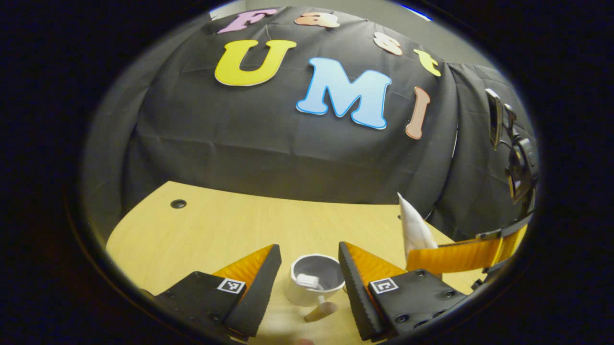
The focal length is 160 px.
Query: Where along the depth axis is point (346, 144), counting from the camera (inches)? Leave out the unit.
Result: 22.8
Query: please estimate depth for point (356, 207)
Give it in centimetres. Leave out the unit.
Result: 59.0
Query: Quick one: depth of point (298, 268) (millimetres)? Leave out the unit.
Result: 210
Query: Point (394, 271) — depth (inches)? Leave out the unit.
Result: 2.8
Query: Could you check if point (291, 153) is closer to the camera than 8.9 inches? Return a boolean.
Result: false
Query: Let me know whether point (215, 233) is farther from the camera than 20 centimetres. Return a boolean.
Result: true
